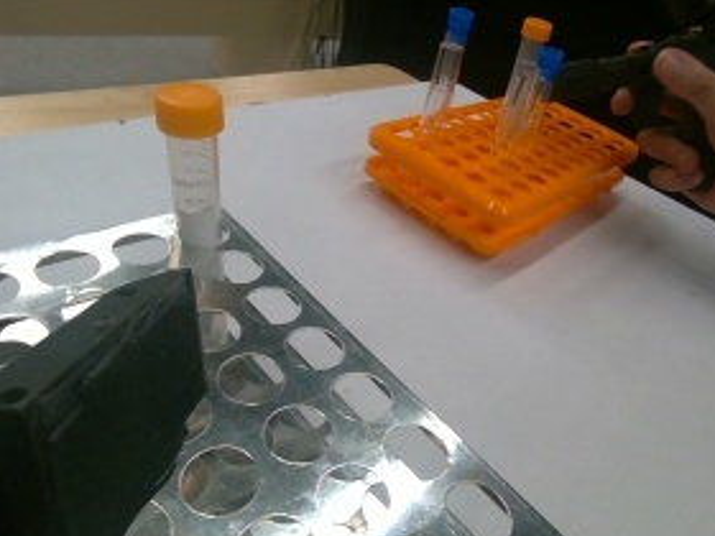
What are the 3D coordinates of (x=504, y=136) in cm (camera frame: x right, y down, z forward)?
(9.8, -8.8, 36.3)

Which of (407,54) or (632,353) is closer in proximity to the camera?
(632,353)

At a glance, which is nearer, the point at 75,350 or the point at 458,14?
the point at 75,350

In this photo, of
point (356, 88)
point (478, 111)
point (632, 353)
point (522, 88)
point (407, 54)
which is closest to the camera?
point (632, 353)

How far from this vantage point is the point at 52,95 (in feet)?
1.578

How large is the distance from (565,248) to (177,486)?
343mm

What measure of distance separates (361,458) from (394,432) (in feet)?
0.045

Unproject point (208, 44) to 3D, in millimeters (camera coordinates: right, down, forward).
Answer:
(-437, -663, 1706)

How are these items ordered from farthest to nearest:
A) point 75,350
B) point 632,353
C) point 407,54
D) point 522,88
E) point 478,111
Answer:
point 407,54
point 478,111
point 522,88
point 632,353
point 75,350

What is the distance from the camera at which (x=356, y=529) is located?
0.440 ft

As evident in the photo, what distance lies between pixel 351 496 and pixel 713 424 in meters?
0.249

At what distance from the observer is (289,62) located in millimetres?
1887

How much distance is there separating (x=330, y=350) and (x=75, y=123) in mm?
369

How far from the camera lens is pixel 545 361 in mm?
304

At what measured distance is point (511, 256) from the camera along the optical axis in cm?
38.4

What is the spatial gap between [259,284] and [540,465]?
0.505ft

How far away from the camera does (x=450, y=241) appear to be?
384 mm

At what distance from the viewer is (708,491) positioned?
25.0 centimetres

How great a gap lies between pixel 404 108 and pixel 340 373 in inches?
17.40

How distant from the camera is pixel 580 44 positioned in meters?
1.126

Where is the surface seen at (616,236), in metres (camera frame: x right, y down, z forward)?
(0.213, -0.026, 0.436)

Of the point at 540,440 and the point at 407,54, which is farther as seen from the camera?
the point at 407,54

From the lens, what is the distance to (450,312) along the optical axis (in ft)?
1.059
